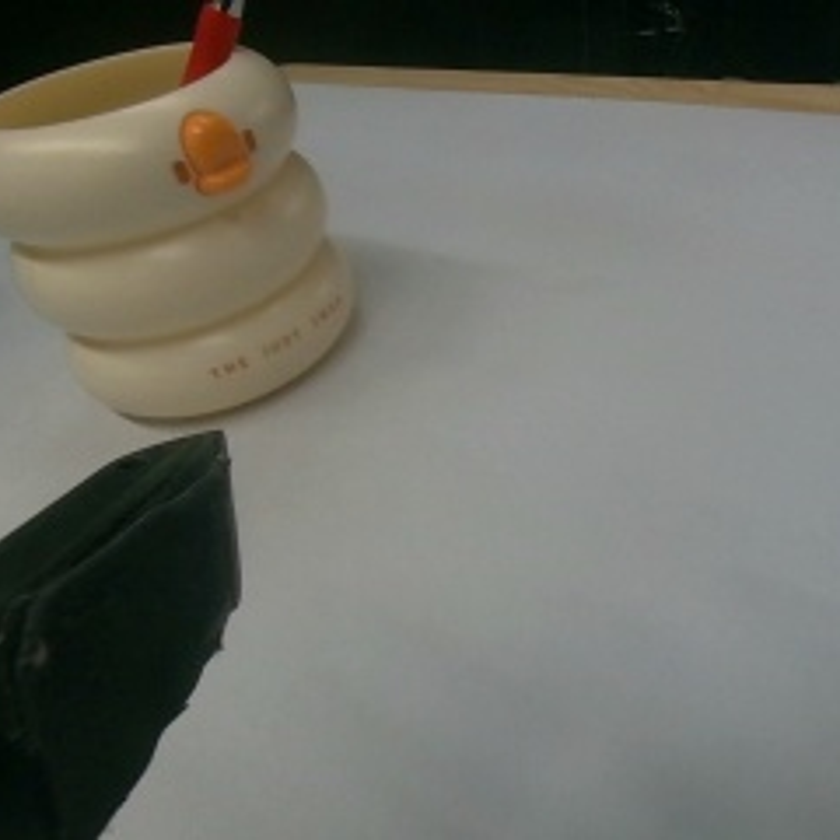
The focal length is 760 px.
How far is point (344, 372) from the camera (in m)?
0.268
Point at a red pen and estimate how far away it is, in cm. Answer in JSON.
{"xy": [211, 40], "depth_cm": 23.0}
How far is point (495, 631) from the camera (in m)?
0.178
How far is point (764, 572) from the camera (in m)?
0.179
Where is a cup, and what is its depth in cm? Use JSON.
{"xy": [134, 173], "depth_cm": 20.2}
